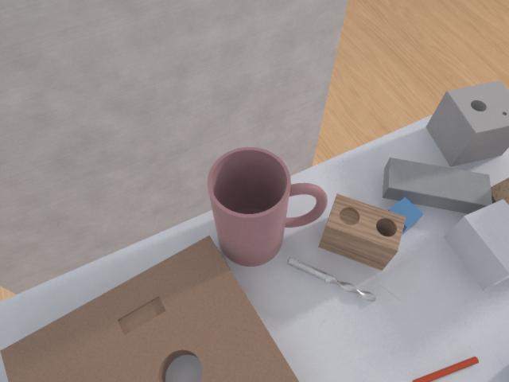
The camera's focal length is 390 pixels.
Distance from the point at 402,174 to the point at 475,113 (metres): 0.10
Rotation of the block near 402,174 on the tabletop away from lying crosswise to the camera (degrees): 13
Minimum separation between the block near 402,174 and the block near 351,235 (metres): 0.04
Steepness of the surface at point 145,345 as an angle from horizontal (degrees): 0
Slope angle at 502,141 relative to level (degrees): 90
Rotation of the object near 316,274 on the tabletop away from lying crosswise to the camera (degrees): 26
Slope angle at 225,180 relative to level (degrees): 90
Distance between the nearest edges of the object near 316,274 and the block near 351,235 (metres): 0.02
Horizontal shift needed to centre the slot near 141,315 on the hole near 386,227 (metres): 0.23
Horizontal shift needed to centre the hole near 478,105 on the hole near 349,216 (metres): 0.19
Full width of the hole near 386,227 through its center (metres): 0.02
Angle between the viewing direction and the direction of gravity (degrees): 31
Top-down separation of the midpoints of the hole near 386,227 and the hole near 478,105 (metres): 0.18
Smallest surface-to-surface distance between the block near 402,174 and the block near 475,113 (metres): 0.02
